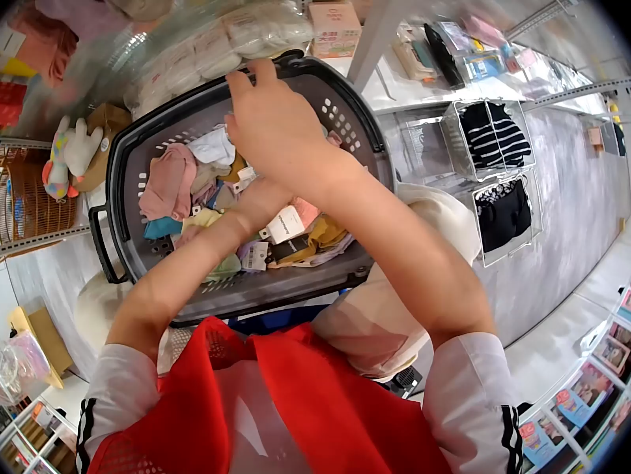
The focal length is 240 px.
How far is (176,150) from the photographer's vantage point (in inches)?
14.86

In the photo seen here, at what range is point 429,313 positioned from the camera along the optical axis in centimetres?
19.2

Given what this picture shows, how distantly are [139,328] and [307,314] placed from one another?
0.361m

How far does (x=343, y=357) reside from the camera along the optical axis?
12.97 inches

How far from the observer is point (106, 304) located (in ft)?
0.886

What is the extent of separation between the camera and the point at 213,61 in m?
0.332

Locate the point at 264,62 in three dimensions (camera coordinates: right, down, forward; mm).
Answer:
(-46, -167, 184)

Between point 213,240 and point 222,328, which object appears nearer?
point 222,328

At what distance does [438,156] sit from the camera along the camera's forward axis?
691 millimetres

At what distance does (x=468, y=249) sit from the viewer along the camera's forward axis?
232mm

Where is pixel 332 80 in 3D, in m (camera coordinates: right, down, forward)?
(0.029, -0.235, 0.313)

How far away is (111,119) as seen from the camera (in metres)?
0.423

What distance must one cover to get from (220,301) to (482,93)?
2.977 feet

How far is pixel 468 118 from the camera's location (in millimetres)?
570

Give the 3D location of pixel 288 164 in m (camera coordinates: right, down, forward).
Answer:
(-0.019, -0.053, 0.171)

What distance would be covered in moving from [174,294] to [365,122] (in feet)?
1.154

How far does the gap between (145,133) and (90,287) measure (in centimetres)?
29.1

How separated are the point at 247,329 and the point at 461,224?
0.460 metres

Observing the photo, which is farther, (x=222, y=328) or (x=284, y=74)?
(x=284, y=74)

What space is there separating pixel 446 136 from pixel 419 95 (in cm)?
17.7
